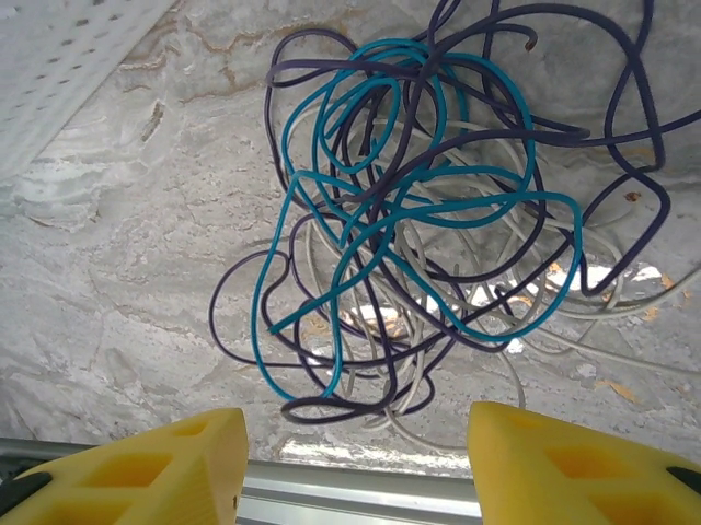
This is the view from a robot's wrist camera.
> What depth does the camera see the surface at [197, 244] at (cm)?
21.1cm
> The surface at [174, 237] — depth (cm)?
21.8cm
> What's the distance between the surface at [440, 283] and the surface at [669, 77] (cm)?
8.9cm
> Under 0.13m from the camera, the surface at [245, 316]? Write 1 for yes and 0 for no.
0
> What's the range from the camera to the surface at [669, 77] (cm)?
10.9cm
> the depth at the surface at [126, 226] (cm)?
23.2cm
